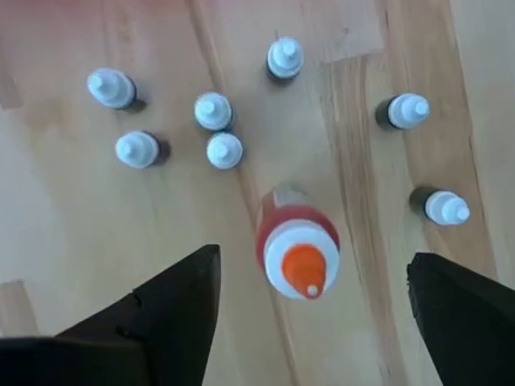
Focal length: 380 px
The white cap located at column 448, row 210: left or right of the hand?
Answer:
right
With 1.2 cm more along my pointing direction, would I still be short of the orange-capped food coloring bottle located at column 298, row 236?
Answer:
Yes.
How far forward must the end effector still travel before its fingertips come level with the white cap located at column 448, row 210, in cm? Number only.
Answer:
8.4
